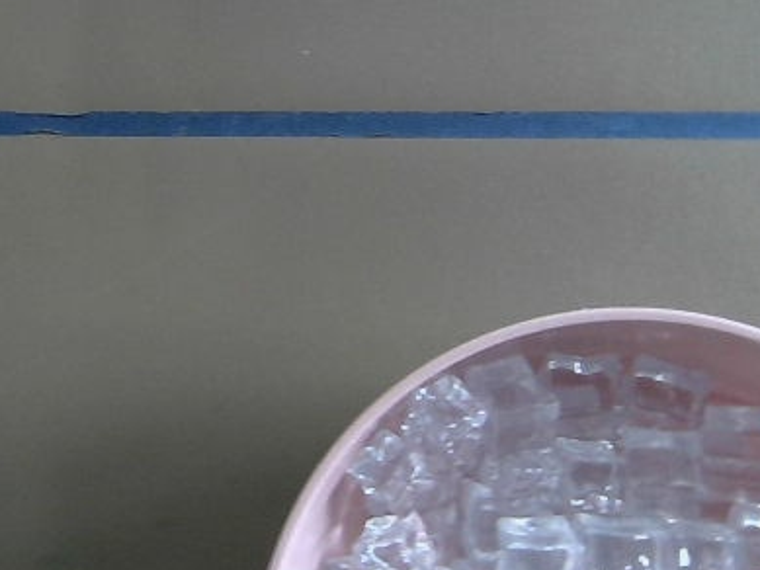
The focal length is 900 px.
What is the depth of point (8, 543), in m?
0.36
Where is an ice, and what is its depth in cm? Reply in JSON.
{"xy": [665, 393], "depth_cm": 28.7}
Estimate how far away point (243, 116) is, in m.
0.36
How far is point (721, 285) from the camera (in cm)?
33.3
